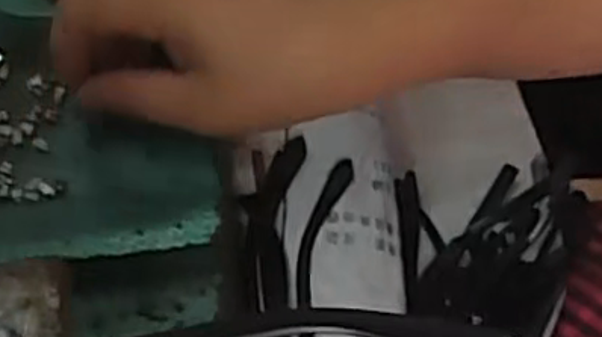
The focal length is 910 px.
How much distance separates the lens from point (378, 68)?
36.7 cm

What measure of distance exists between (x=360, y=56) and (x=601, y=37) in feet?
0.38

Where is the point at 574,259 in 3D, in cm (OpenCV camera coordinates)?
(16.4, 5.5, 56.8)

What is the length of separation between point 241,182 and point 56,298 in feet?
0.76

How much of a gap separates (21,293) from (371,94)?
187mm

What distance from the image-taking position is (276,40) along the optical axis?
1.157 ft

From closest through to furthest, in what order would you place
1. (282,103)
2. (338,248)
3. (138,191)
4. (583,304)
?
1. (282,103)
2. (138,191)
3. (338,248)
4. (583,304)

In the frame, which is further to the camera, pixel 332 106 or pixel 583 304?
pixel 583 304

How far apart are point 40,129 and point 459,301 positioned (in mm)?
283

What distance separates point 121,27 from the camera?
36.1cm

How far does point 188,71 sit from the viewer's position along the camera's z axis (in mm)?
362

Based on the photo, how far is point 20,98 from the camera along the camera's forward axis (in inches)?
17.54

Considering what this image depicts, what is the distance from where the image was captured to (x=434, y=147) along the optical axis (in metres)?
0.76

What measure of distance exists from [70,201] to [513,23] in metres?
0.21

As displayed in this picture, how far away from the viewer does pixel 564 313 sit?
54.5 cm

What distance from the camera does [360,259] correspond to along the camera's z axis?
17.97 inches

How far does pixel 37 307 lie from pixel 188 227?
5.91 inches

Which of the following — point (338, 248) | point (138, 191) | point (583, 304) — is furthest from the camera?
point (583, 304)

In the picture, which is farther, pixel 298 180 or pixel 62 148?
pixel 298 180

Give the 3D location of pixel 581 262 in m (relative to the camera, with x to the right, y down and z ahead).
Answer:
(0.168, 0.057, 0.565)

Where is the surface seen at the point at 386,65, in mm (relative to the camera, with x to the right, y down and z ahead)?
(34, -41, 368)

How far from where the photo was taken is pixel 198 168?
0.40 m

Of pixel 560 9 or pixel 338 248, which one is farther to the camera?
pixel 338 248
